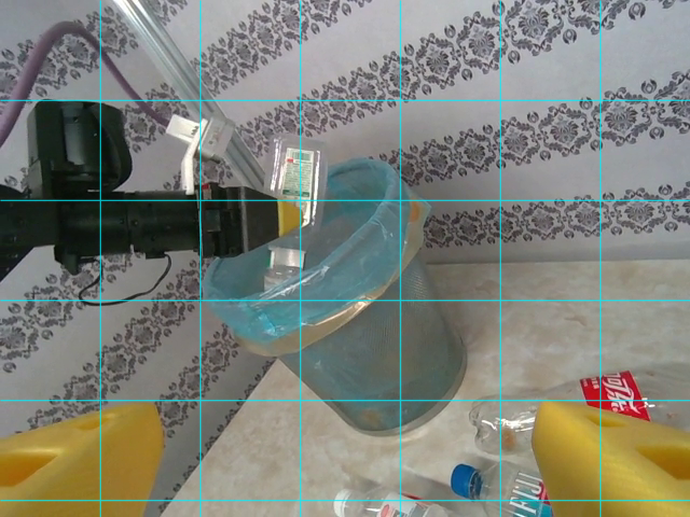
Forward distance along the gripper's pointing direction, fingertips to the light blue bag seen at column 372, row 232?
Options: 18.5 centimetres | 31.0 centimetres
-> 31.0 centimetres
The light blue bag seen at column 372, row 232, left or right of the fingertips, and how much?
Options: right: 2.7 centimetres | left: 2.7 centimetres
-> right: 2.7 centimetres
